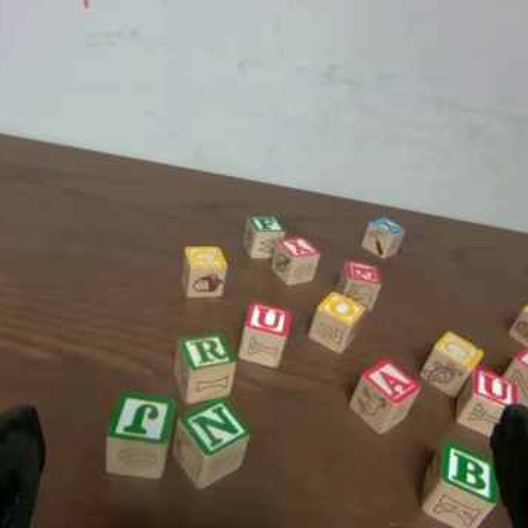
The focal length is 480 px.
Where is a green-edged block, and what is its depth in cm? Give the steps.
Location: (141, 423)
Edge pixels: (114, 413), (172, 421)
Size in the image = sqrt((172 - 114)**2 + (421 - 413)**2) = 59 px
Actual size ~ 3.1 cm
Distance from the camera = focal length * actual size / size in the image = 480 * 3.1 / 59 = 25.2 cm
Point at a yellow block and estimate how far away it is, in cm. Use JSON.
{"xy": [452, 345], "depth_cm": 35.2}
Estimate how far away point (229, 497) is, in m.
0.254
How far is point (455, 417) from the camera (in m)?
0.334
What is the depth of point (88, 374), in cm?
30.4
